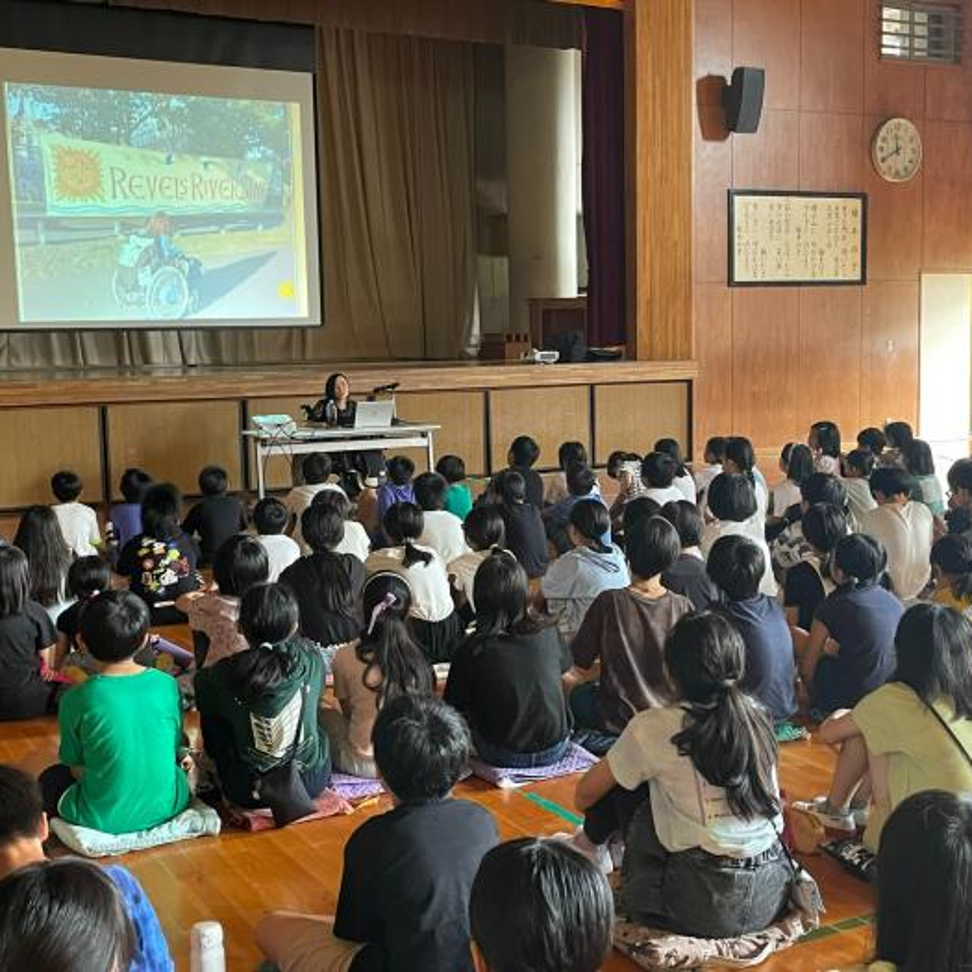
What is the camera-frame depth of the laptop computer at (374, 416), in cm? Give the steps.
Edge pixels: (354, 414), (395, 414)
Real size parallel to the image plane ≈ 26.2 cm
Apparent size = 395 - 354 = 41 px
Focal length ≈ 1330 px
Depth = focal length · real size / apparent size = 1330 · 26.2 / 41 = 849.9 cm
